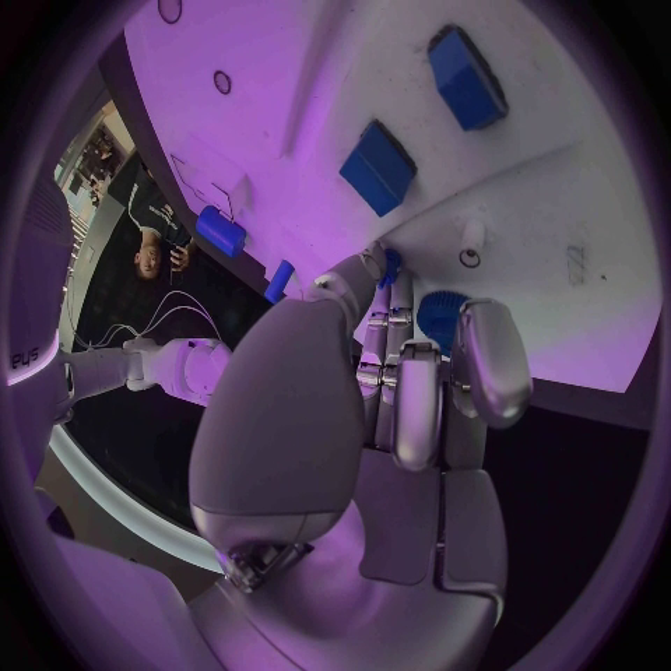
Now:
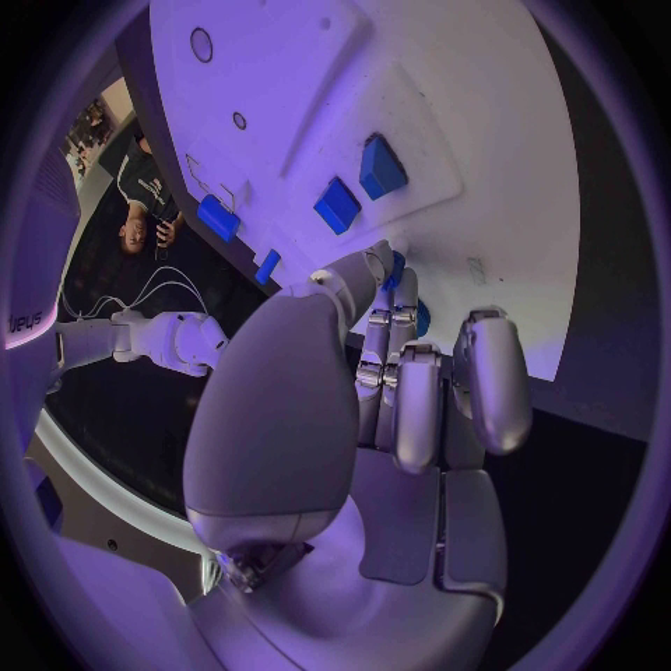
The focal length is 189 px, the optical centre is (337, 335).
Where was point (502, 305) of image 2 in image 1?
[595, 309]
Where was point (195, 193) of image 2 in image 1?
[193, 206]
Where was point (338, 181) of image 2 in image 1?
[379, 126]
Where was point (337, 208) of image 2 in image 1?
[383, 168]
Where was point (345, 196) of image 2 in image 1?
[392, 150]
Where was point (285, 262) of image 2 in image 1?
[300, 273]
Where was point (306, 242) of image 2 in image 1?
[326, 245]
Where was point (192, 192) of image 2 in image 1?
[191, 206]
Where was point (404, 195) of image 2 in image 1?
[496, 138]
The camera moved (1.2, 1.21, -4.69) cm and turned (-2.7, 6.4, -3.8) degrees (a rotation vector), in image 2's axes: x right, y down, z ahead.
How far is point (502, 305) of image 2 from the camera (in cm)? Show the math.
Same point in image 1: (595, 309)
Lens distortion: too large to triangulate
Estimated depth: about 9.9 cm
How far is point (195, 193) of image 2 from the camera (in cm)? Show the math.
Same point in image 1: (193, 206)
Lens distortion: too large to triangulate
Estimated depth: about 22.9 cm
